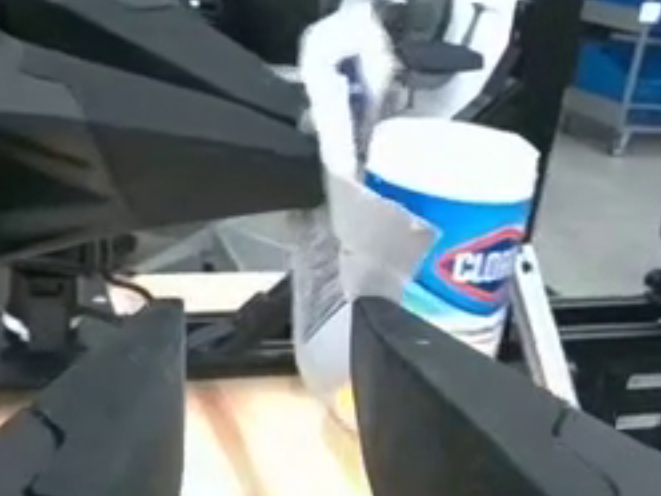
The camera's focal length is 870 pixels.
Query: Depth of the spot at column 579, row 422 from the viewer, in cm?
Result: Around 7.8 cm.
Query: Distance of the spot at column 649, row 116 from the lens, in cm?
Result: Around 494.2 cm.
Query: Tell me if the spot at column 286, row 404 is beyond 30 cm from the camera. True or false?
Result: True.
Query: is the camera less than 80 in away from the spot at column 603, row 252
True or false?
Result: False.
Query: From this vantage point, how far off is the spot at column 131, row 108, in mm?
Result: Around 126 mm.
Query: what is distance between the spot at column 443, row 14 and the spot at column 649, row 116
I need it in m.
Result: Around 1.408 m.
